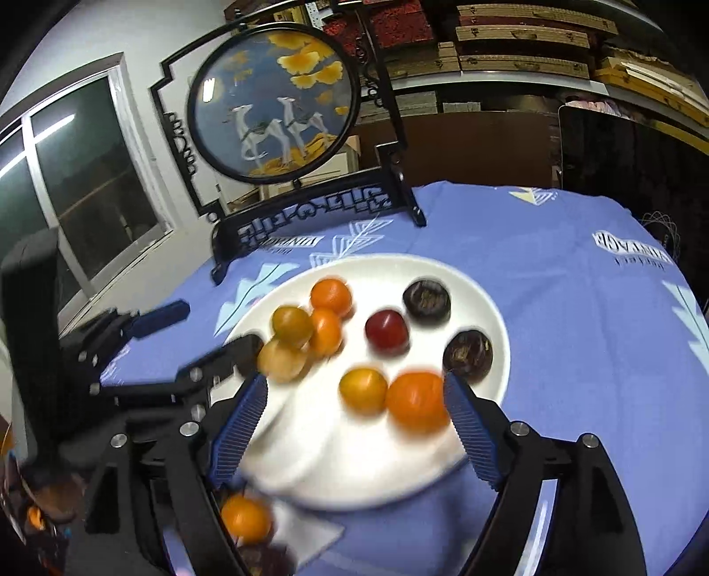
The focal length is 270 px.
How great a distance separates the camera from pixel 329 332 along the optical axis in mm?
234

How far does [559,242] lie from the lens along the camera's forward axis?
0.289 m

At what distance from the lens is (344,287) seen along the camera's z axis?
266 mm

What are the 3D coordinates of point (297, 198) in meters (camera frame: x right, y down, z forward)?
(-0.105, -0.182, 0.452)

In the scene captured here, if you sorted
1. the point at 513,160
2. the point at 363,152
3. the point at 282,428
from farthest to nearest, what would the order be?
the point at 363,152, the point at 513,160, the point at 282,428

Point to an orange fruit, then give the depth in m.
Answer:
(416, 400), 0.152 m

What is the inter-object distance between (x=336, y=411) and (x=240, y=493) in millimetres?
107

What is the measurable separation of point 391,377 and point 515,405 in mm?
102

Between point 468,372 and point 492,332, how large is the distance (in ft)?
0.138

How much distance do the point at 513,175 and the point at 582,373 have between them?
3.213 feet

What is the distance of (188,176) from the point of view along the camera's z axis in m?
0.394

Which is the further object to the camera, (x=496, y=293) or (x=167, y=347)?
(x=167, y=347)

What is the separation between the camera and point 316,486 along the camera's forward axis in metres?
0.145

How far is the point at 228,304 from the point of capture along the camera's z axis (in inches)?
15.03

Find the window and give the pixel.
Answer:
[80, 186]

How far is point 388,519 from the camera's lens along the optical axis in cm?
13.2

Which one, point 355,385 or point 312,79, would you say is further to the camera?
point 312,79

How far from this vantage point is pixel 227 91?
31.7 centimetres

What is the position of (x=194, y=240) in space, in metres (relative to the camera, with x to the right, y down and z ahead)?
(-0.841, -0.317, 1.218)
